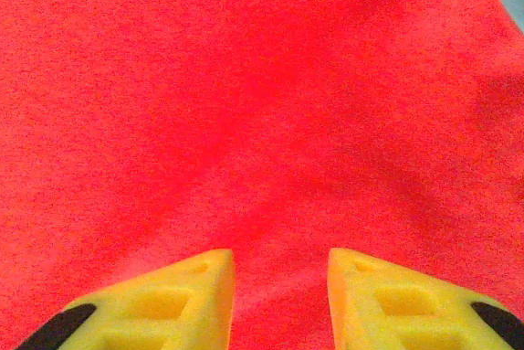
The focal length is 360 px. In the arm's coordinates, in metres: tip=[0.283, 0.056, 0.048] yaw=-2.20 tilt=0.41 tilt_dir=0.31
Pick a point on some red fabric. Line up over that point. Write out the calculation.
Red fabric: at (274, 88)
Where the gripper would land: (312, 213)
Gap right in the image ≈ -0.013 m
Gap up in the image ≈ 0.043 m
Image right, in the arm's axes = (cos(yaw), sin(yaw)) = (cos(-2.20), sin(-2.20)) = (-0.589, -0.808)
Image up, in the arm's axes = (-sin(yaw), cos(yaw)) = (0.808, -0.589)
Move = gap right × image right + gap up × image up = -0.013 × (-0.589, -0.808) + 0.043 × (0.808, -0.589) = (0.042, -0.015) m
New position = tip + move = (0.283, 0.056) + (0.042, -0.015) = (0.325, 0.041) m
Distance to move = √(0.042² + (-0.015)²) = 0.045 m
Lined up to begin with (within 0.02 m)? 0.045 ≥ 0.02, so no
